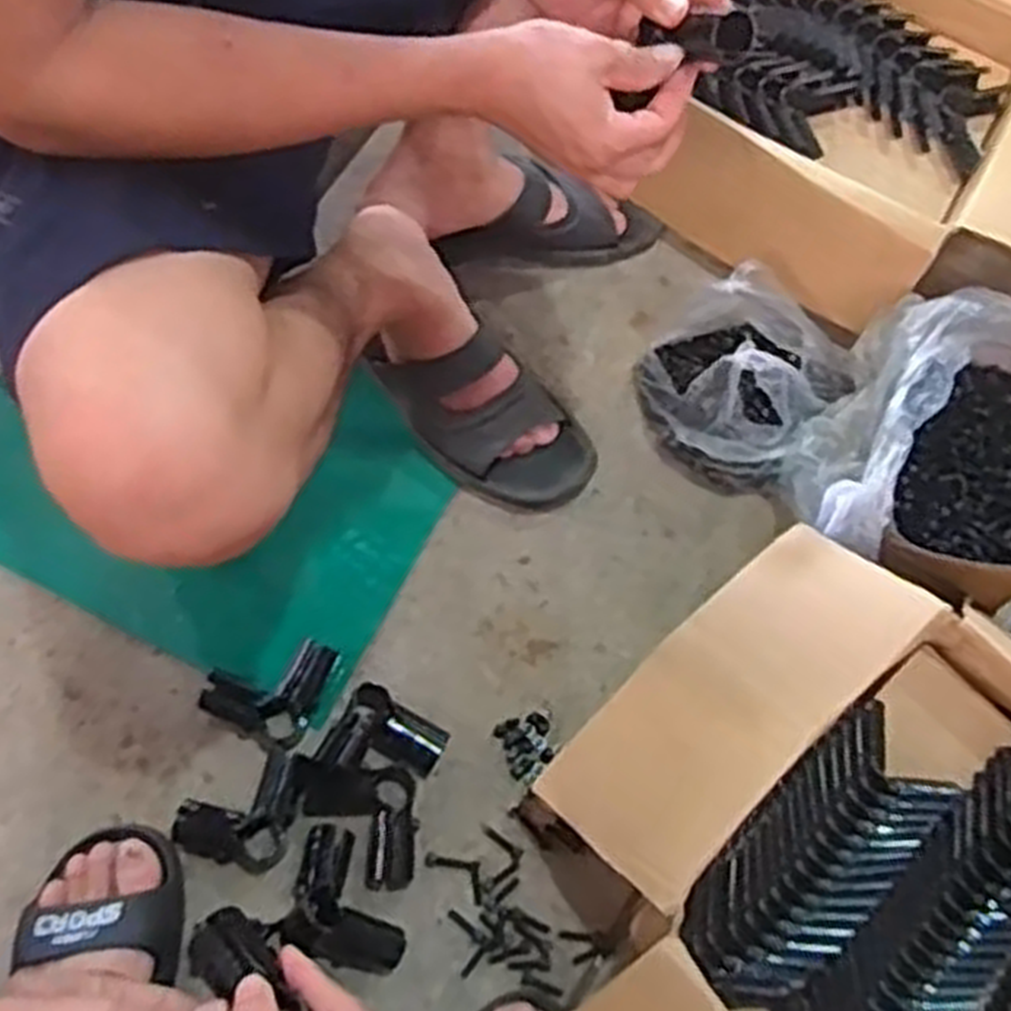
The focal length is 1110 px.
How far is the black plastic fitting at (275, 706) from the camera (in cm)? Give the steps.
Endpoints: (313, 641), (261, 746)
Real span ≈ 9.1 cm
Span in pixels = √((313 − 261)² + (746 − 641)²) = 117 px
Distance = focal length × real span / span in pixels = 1110 × 9.1 / 117 = 86.3 cm
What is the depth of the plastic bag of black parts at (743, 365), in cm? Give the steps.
Endpoints: (803, 309), (664, 454)
Real span ≈ 17.4 cm
Span in pixels = √((803 − 664)² + (454 − 309)²) = 201 px
Distance = focal length × real span / span in pixels = 1110 × 17.4 / 201 = 96.1 cm
